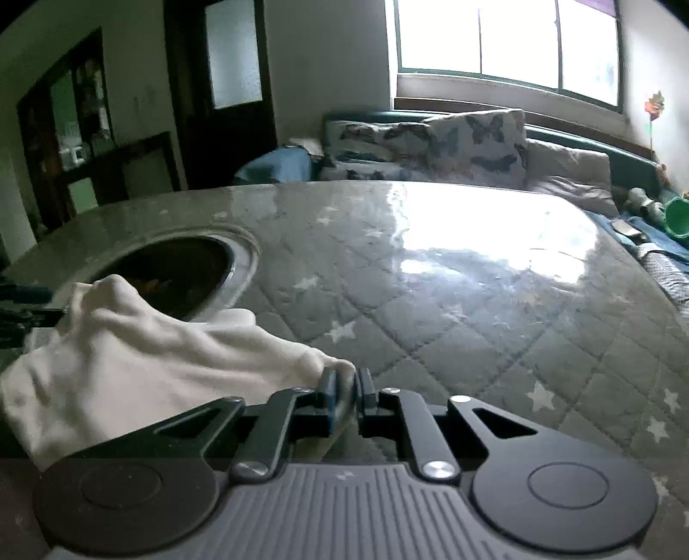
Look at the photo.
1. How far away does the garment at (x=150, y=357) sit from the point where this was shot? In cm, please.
Roughly 16.0 centimeters from the viewpoint.
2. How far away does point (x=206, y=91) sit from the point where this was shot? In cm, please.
Roughly 202.3 centimeters from the viewpoint.
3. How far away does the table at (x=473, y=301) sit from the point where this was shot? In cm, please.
Roughly 24.7 centimeters from the viewpoint.
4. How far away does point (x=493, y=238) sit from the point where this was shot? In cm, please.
Roughly 33.8 centimeters from the viewpoint.
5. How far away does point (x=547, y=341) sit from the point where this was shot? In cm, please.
Roughly 20.3 centimeters from the viewpoint.
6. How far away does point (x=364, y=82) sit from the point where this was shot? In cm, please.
Roughly 164.0 centimeters from the viewpoint.
